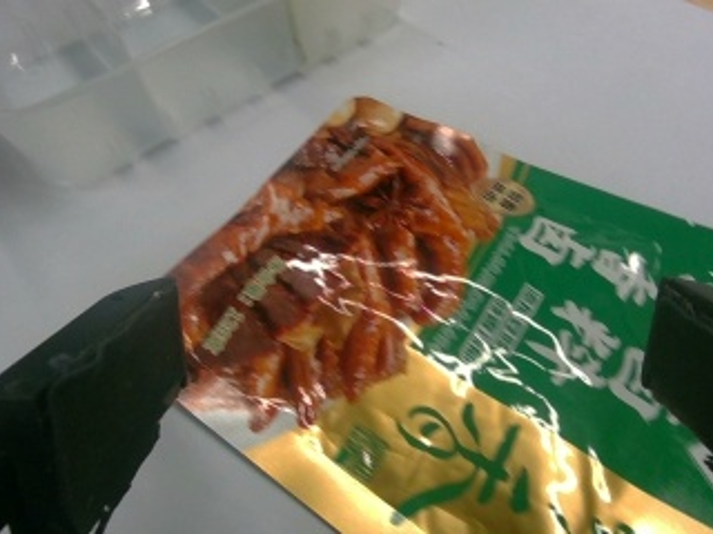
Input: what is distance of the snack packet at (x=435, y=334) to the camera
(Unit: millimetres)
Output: approximately 166 mm
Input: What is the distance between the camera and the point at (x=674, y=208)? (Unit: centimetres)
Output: approximately 20.0 cm
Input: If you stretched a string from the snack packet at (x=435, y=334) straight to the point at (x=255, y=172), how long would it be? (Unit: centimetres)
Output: approximately 11.9 cm
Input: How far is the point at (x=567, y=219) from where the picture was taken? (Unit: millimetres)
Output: approximately 189 mm
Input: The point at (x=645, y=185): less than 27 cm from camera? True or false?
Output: true
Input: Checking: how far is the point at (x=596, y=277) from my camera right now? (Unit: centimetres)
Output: approximately 17.2 cm
